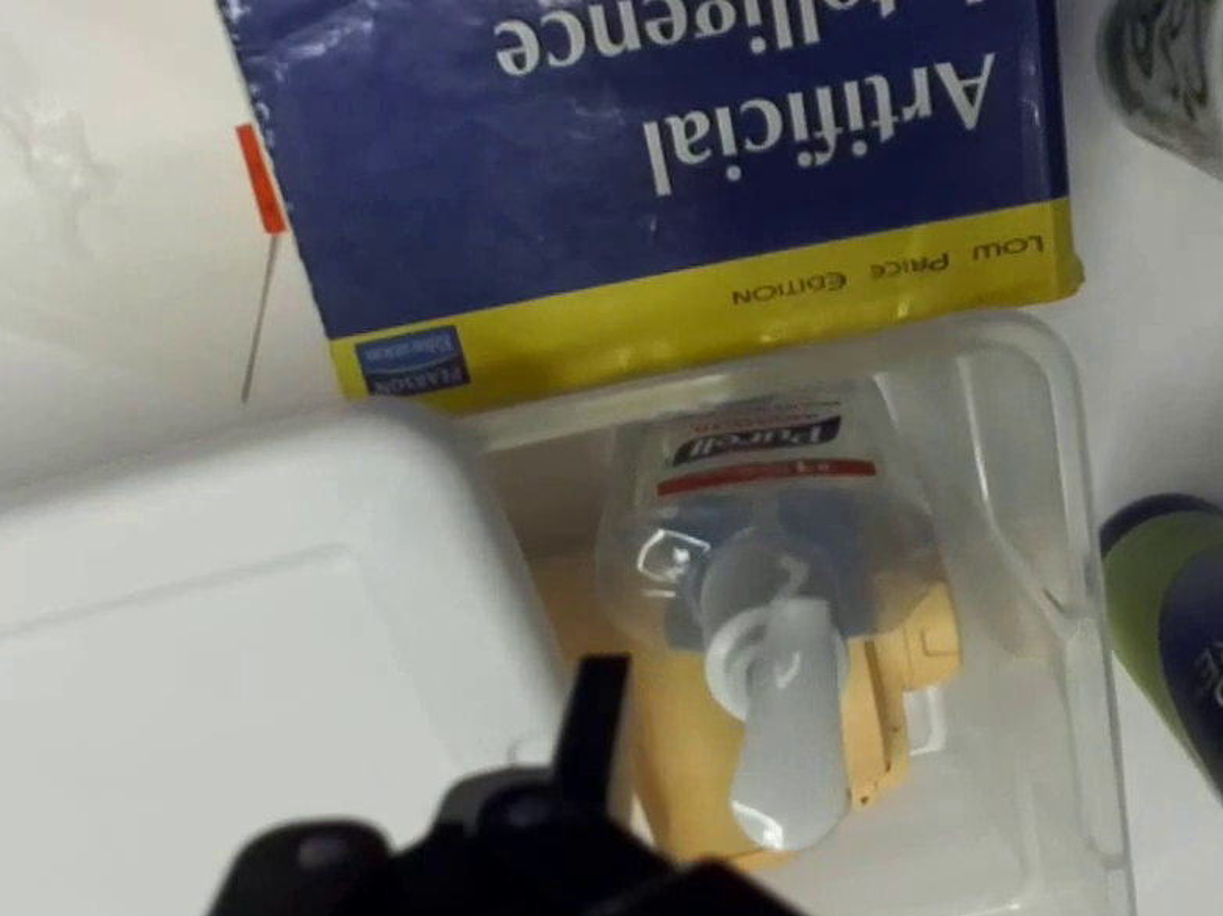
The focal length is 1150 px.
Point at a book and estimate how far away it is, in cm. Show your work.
Location: (620, 189)
Edges: (282, 206), (1067, 206)
Apparent span = 1067 − 282 = 785 px
Physical span ≈ 18.5 cm
Depth = focal length × physical span / apparent span = 1150 × 18.5 / 785 = 27.1 cm
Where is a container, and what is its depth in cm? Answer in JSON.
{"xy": [981, 857], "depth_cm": 39.0}
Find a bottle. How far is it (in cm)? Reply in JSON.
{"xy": [765, 549], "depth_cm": 21.3}
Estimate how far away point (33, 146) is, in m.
0.30
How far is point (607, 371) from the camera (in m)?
0.29
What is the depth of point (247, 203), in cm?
30.8
